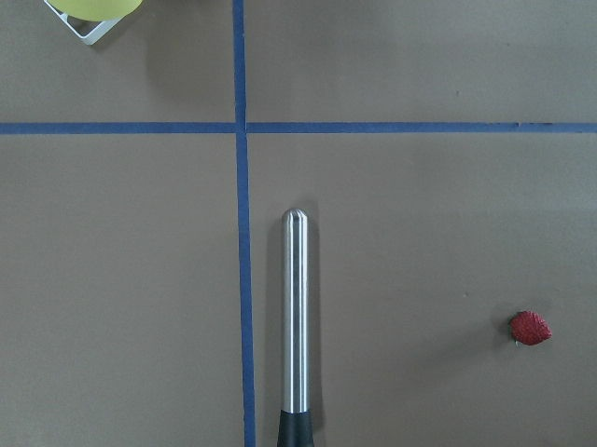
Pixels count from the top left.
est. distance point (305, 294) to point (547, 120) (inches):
11.4
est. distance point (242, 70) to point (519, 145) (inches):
10.6
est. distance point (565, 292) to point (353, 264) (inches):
8.4
